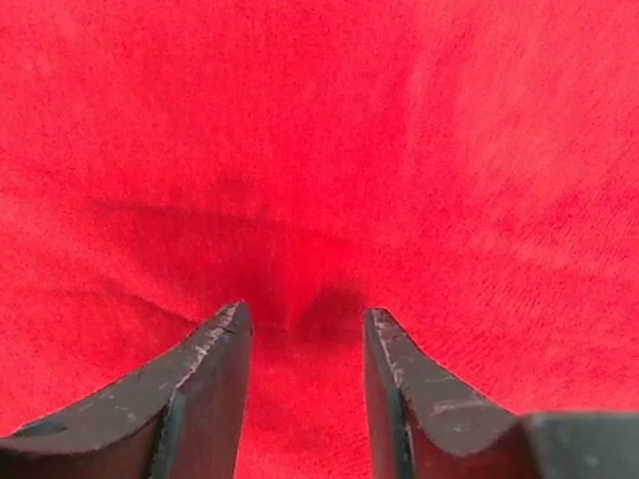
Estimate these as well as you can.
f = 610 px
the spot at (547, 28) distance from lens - 15.1 centimeters
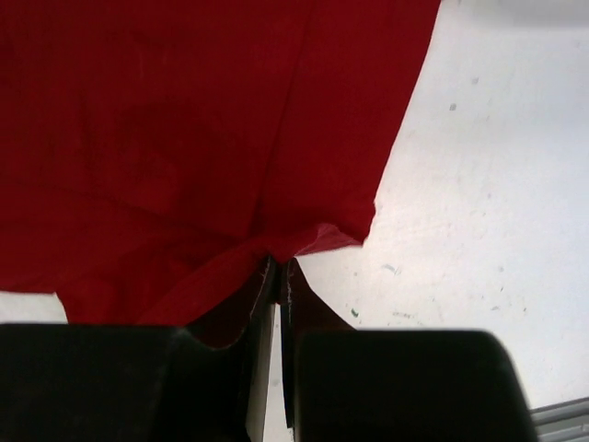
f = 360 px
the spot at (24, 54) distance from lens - 19.0 centimeters
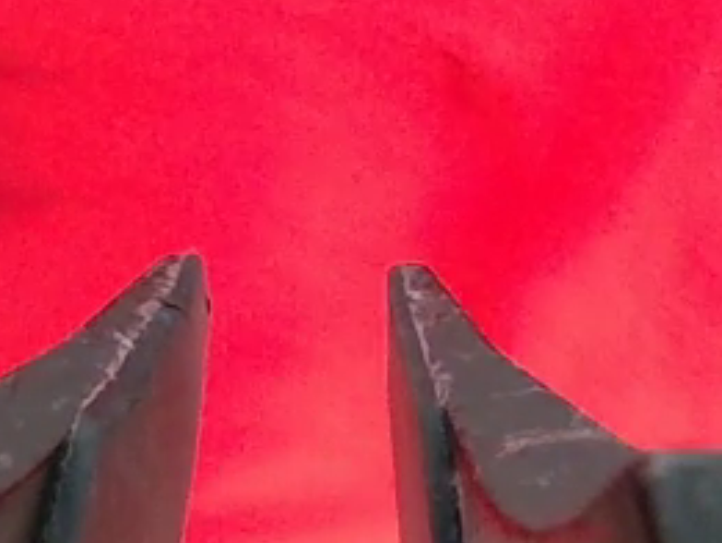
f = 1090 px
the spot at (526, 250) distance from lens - 22.9 centimeters
